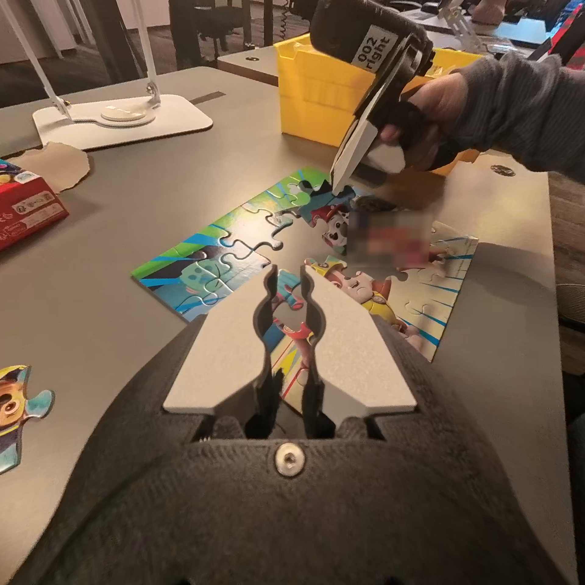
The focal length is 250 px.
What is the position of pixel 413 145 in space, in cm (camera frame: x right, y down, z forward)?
(12.4, -15.1, 25.2)

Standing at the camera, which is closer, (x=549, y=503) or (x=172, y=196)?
(x=549, y=503)

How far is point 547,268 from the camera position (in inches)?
9.96

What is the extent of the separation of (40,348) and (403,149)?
1.132ft

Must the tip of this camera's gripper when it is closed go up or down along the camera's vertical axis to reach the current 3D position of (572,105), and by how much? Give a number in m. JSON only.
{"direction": "up", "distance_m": 0.149}

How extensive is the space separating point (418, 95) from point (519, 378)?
25.6 centimetres

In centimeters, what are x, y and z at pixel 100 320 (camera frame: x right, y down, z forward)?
(-14.0, 2.0, 18.0)

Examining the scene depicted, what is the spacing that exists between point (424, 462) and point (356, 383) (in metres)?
0.02

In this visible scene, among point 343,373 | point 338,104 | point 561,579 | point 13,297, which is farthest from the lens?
point 338,104

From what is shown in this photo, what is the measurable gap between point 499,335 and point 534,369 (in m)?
0.03

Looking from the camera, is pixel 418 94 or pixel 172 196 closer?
pixel 418 94

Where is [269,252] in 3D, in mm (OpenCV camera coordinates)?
(-22, -38, 236)

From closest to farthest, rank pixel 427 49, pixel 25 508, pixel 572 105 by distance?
pixel 25 508, pixel 572 105, pixel 427 49

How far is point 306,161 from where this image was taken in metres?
0.35

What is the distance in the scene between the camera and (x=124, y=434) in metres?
0.06

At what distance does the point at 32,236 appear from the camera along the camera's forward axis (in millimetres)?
223

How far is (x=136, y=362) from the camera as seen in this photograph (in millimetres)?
163

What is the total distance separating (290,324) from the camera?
0.623ft

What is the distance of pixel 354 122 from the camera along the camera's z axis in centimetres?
26.9

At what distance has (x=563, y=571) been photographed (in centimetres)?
12.0

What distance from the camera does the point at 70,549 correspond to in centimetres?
4.1

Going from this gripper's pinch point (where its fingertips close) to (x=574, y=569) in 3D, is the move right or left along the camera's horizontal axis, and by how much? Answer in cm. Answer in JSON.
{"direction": "right", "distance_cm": 13.8}

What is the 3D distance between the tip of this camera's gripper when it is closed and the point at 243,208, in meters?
0.15

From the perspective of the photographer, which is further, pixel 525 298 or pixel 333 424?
pixel 525 298

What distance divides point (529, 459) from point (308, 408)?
0.14 metres

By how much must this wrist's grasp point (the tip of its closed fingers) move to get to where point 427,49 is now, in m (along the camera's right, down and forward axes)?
(0.136, -0.229, 0.094)

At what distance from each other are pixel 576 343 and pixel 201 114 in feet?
5.14
